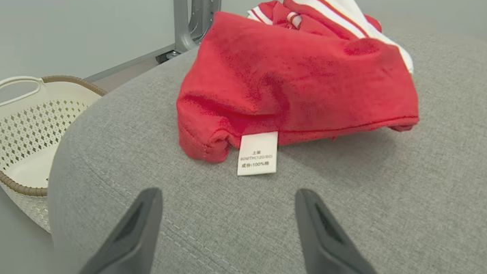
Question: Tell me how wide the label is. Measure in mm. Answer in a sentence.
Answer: That'd be about 24 mm.

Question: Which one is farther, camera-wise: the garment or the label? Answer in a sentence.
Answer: It would be the label.

